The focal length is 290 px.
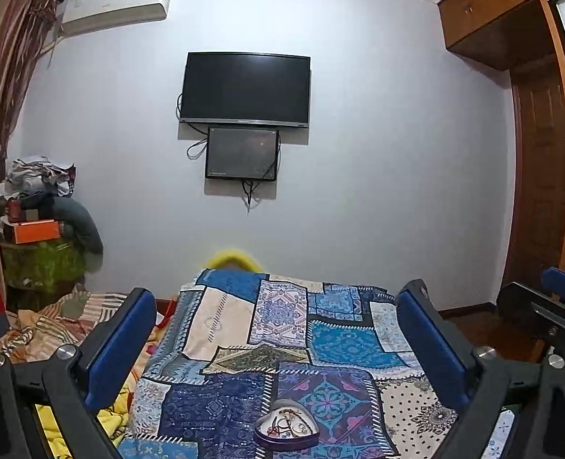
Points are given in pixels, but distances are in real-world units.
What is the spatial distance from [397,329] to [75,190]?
1.917 meters

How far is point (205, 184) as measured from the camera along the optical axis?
1599mm

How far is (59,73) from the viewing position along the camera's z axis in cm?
136.0

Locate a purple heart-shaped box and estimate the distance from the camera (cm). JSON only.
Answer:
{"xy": [286, 424], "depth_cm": 38.4}

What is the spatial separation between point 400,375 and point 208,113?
1486mm

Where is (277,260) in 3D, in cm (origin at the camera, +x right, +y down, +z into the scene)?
(-2.7, 18.3, 171.2)

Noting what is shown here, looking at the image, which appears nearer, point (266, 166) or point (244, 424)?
point (244, 424)

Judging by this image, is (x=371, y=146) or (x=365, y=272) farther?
(x=365, y=272)

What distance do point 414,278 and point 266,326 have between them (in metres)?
1.369

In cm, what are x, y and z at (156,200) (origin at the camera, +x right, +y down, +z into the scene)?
(-74.2, -16.5, 158.4)

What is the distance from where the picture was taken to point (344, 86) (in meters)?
1.566

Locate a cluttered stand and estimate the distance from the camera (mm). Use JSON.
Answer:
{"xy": [40, 254], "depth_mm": 1119}

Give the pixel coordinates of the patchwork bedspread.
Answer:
(323, 348)

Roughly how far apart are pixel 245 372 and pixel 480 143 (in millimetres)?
2138

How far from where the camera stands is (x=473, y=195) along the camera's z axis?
1.760 metres

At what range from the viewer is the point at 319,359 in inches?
24.99

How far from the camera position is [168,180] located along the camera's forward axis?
157.4cm

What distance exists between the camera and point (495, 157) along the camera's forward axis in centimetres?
173.5

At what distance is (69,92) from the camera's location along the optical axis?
4.592ft

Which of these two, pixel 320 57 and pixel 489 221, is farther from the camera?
pixel 489 221
